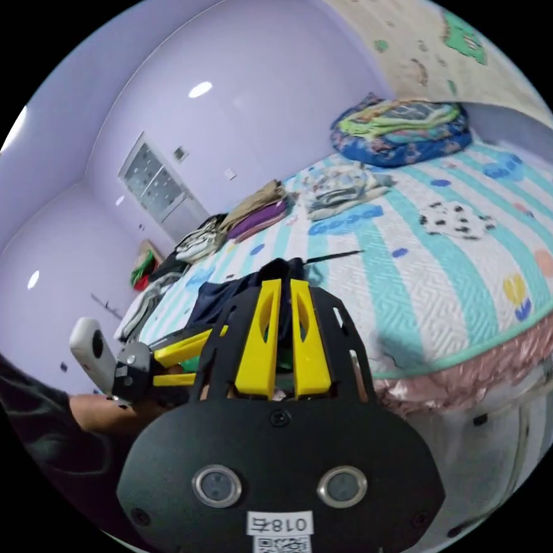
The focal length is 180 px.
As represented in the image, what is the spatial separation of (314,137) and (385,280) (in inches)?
72.10

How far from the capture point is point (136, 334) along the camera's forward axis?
85.3 centimetres

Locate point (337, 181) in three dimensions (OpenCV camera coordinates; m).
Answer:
(0.253, -0.401, 0.655)

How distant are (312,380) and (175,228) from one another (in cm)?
310.6

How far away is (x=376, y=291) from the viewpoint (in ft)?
1.046

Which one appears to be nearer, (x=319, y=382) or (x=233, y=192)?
(x=319, y=382)

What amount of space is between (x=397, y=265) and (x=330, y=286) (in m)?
0.162

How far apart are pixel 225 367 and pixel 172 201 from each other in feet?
9.444

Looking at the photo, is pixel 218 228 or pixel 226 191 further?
pixel 226 191

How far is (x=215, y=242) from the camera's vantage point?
1.126 meters

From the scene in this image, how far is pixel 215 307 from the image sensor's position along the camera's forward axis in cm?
48.8

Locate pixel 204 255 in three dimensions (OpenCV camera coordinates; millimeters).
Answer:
(-502, -146, 1173)

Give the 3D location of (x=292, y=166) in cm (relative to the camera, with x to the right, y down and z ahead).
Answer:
(16.8, -119.6, 171.9)

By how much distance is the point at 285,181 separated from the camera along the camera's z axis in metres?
1.609

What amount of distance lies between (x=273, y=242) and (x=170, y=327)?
24.11 inches

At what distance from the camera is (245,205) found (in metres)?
0.975

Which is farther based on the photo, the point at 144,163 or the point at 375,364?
the point at 144,163

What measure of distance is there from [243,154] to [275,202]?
1.293 m

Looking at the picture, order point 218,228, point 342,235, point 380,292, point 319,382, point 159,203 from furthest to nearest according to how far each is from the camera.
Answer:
point 159,203
point 218,228
point 342,235
point 380,292
point 319,382

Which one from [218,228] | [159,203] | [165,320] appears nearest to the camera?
[165,320]

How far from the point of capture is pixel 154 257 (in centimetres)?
281.3

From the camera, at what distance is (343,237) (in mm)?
513

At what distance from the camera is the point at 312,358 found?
6.7cm
